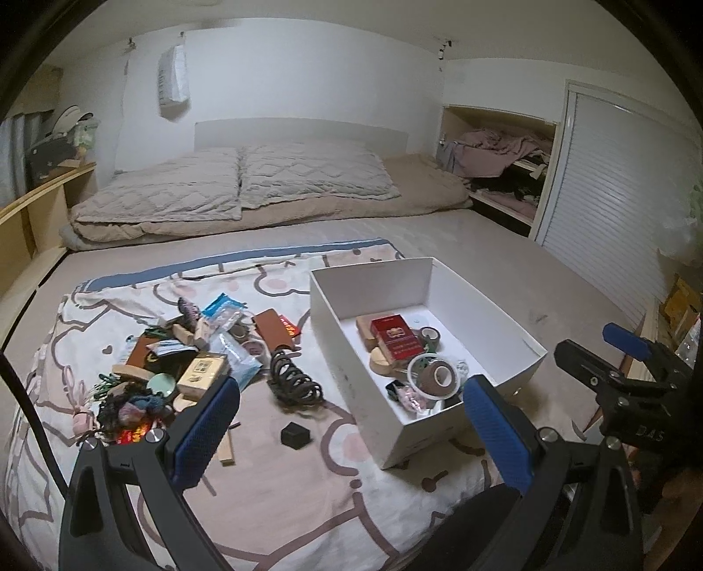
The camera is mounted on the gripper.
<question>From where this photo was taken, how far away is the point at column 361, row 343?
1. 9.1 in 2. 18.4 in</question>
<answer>2. 18.4 in</answer>
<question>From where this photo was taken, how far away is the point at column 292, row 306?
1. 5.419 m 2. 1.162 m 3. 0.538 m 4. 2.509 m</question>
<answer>3. 0.538 m</answer>
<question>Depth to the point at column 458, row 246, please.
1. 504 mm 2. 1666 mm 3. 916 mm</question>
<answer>3. 916 mm</answer>
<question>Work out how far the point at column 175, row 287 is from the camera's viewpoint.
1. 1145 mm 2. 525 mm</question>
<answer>2. 525 mm</answer>
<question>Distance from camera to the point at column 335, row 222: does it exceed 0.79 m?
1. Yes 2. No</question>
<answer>1. Yes</answer>
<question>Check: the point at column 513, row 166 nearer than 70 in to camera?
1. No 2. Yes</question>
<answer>2. Yes</answer>
